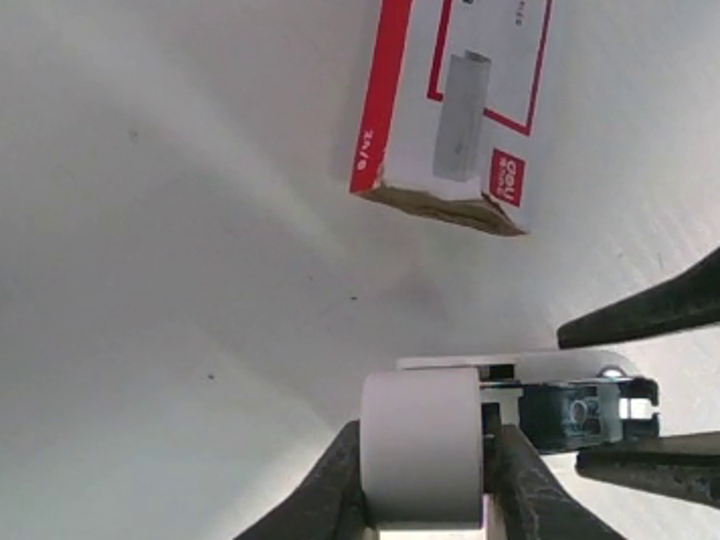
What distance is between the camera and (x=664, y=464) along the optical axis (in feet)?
0.473

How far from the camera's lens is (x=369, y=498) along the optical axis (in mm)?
110

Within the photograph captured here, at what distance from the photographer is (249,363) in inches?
6.74

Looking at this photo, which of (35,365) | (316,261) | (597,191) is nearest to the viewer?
(35,365)

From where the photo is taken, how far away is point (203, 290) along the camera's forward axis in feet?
0.553

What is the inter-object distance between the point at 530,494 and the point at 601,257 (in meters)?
0.110

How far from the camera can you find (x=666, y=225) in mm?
211

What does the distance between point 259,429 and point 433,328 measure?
43 millimetres

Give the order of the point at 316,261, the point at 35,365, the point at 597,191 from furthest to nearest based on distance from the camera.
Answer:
the point at 597,191 > the point at 316,261 > the point at 35,365

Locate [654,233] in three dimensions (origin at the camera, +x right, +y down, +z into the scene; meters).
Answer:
(0.072, -0.009, 0.210)

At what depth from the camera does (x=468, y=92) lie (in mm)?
172

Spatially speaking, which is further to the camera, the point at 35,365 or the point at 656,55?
the point at 656,55

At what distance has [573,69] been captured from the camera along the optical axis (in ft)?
0.664

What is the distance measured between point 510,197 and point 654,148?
5.5 cm

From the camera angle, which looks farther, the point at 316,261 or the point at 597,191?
the point at 597,191

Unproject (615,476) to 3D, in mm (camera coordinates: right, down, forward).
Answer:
(48, 39, 159)

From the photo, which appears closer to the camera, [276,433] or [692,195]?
[276,433]

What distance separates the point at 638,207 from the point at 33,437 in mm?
142

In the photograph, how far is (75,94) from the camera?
0.162 meters

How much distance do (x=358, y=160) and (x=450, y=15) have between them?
0.033 metres

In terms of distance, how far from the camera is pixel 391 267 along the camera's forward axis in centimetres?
18.3

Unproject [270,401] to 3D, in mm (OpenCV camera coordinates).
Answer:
(-17, 26, 172)

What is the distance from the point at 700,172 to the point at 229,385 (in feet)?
0.424
